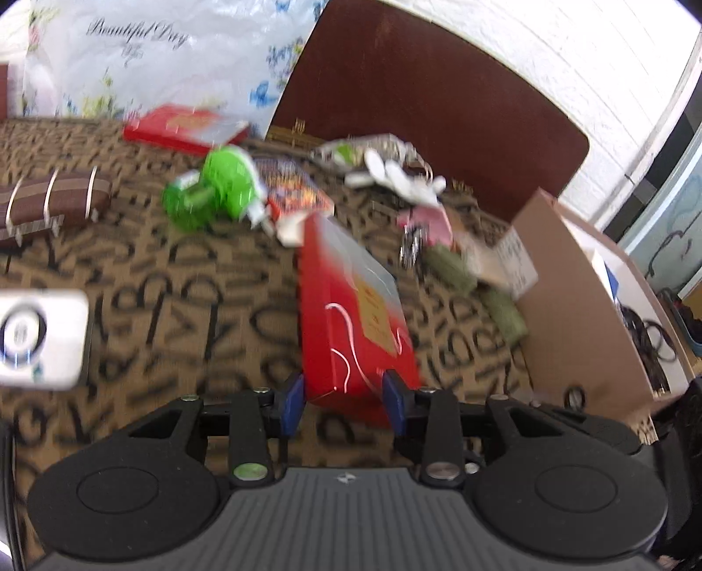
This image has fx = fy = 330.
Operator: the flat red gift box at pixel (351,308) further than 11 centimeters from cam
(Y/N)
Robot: Y
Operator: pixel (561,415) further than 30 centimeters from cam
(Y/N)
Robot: N
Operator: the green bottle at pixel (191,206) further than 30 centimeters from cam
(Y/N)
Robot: N
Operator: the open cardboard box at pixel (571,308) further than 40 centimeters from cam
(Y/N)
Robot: N
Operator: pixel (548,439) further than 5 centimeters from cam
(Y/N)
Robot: Y
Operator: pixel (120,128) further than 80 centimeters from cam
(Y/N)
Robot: N
